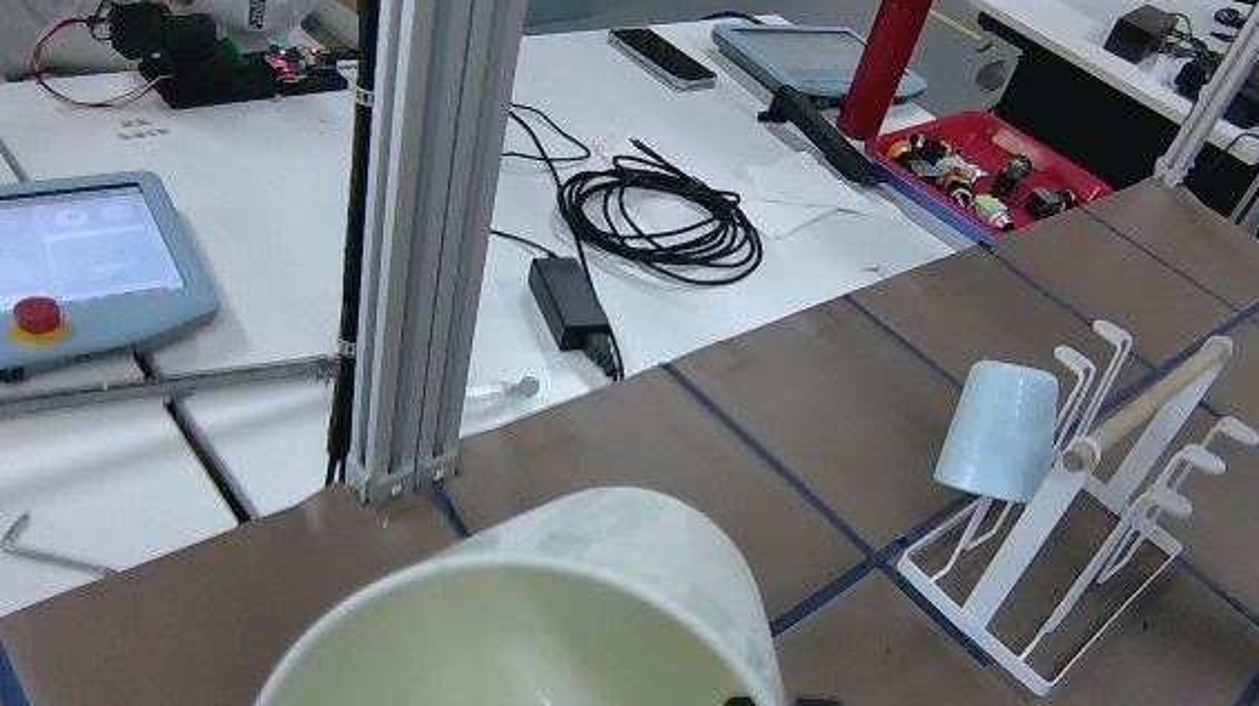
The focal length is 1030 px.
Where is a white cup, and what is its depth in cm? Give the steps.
Position in the image: (997, 453)
Edges: (983, 495), (1025, 368)
Apparent span = sqrt((1025 - 983)^2 + (495 - 368)^2) = 134 px
True span ≈ 8.9 cm
Depth = focal length * true span / apparent span = 1030 * 8.9 / 134 = 68.4 cm
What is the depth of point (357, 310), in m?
0.58
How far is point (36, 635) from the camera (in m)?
0.54
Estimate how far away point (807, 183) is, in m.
1.32
